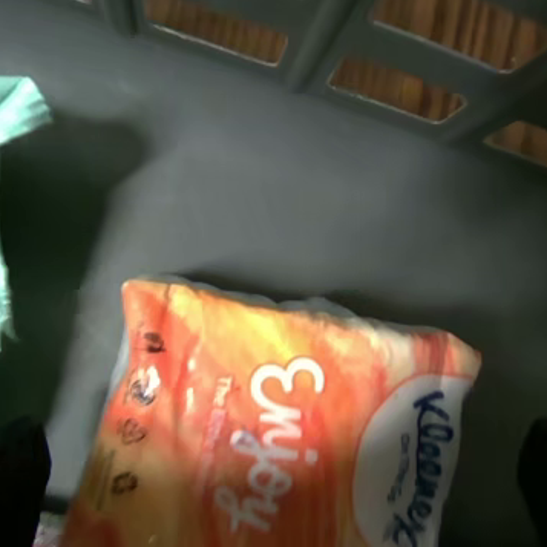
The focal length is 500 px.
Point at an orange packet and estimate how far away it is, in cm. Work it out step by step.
Position in the image: (278, 442)
Edge pixels: (105, 411), (452, 474)
Size in the image = sqrt((452 - 105)^2 + (474 - 411)^2) = 353 px
Physical size ≈ 6.7 cm
Depth = focal length * physical size / size in the image = 500 * 6.7 / 353 = 9.5 cm
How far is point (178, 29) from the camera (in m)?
0.095
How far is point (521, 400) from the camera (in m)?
0.126
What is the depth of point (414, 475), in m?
0.093
